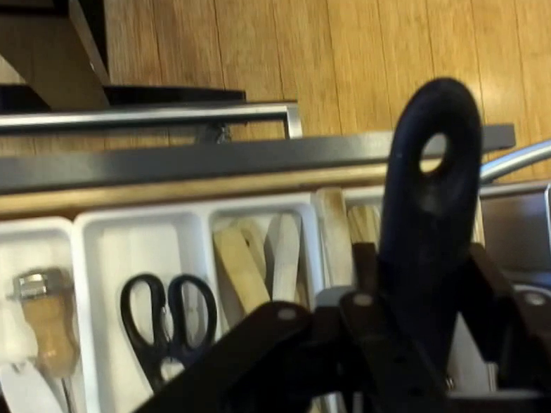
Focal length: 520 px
- Identify the one closer to the camera: pixel [318, 254] or pixel [267, 147].
- Pixel [267, 147]
- Guess how far pixel [27, 182] is from the lens.
- 33.5 cm
- What depth would a depth sensor at the camera report for pixel [183, 374]?
- 10.0 cm
- For my depth test, please say which of pixel [332, 102] and pixel [96, 284] is the farther object.
- Pixel [332, 102]
- For this image, determine the depth of pixel [505, 105].
- 141.8 cm
- If you stretched a string from pixel [318, 254] straight to pixel [505, 105], how long would it be?
- 119.9 cm
